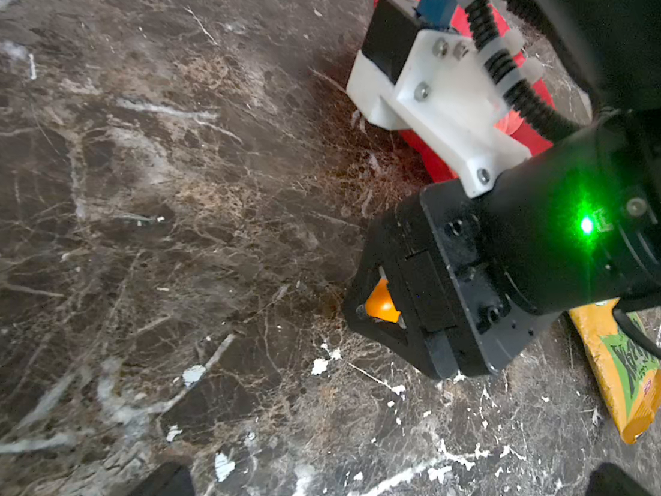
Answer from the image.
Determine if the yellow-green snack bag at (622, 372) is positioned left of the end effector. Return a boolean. False
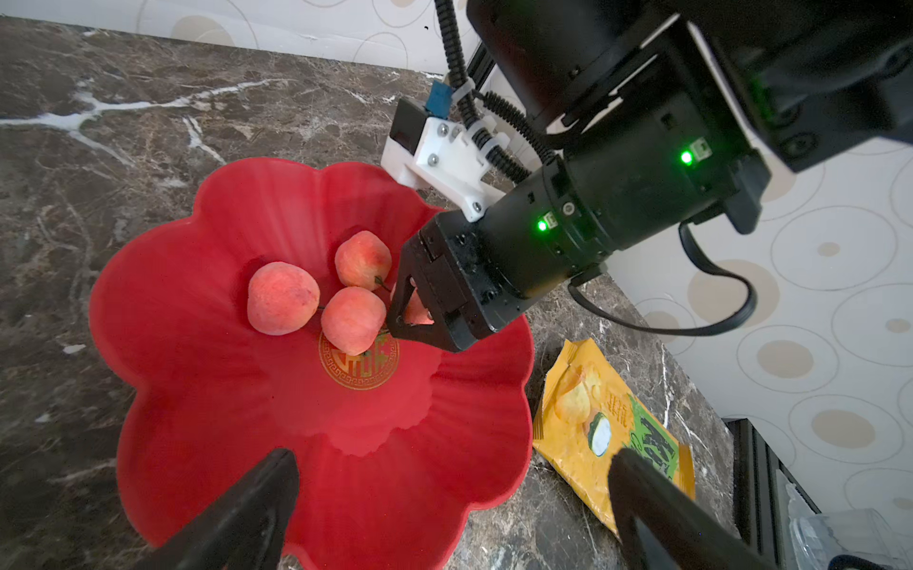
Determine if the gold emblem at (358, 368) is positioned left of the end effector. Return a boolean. True
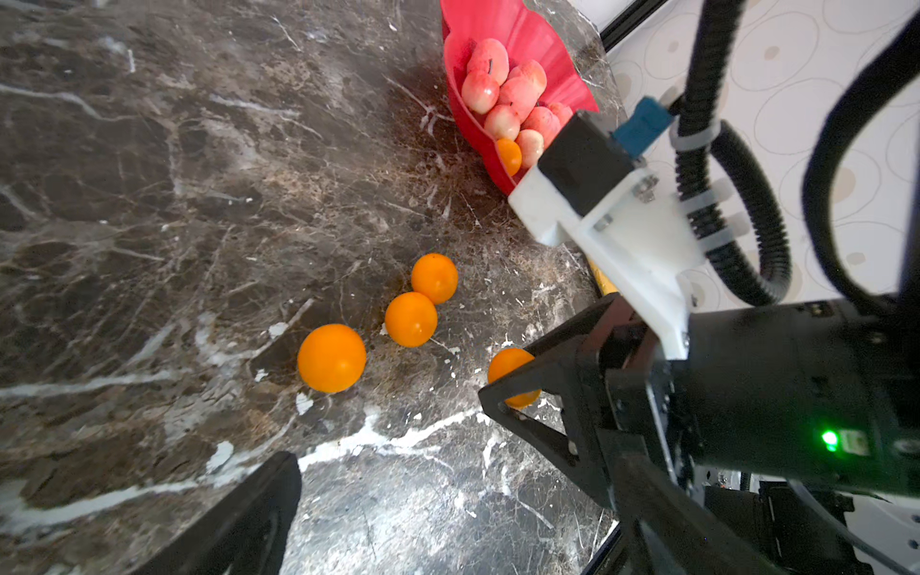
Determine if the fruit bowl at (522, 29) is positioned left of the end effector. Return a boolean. False
